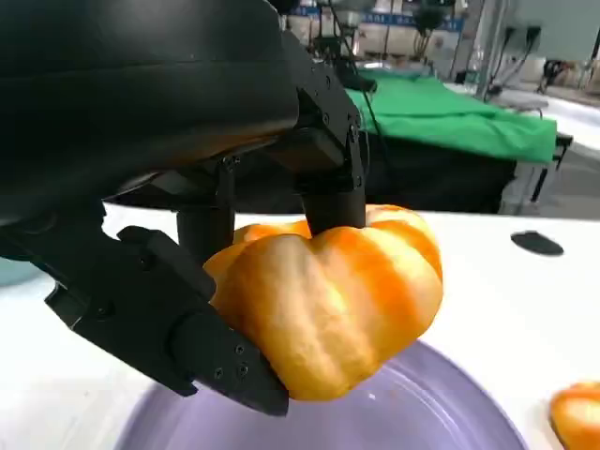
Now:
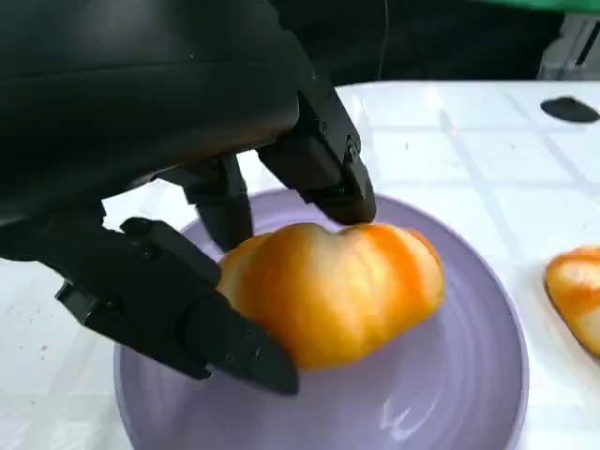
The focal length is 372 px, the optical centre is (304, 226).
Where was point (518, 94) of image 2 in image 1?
[489, 225]
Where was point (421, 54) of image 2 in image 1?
[398, 185]
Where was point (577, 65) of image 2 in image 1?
[532, 201]
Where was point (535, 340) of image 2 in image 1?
out of view
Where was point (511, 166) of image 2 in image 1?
[494, 294]
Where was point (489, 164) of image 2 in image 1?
[474, 291]
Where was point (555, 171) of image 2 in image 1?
[535, 300]
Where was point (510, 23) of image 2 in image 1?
[473, 165]
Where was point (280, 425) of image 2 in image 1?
out of view
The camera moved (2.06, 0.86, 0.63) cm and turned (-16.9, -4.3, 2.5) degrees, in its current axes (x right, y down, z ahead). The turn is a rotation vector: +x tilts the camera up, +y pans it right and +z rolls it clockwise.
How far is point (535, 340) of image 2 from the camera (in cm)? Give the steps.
Same point in image 1: out of view, so can't triangulate
Estimated depth ~ 20.2 cm
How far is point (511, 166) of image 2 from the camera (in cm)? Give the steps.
Same point in image 1: (494, 294)
Lens distortion: small
Corrected for the turn = (494, 294) rotated by (16.9, 4.3, -2.5) degrees = (530, 175)
Shift in x = 530 - 511 = 19 px
Pixels from centre = 530 - 304 = 226 px
Depth = (focal length * move right - pixels from centre * move ahead) / shift = (372 * 2.06 - 226 * 0.63) / 19 = (766.32 - 142.38) / 19 = 623.94 / 19 = 32.8 cm
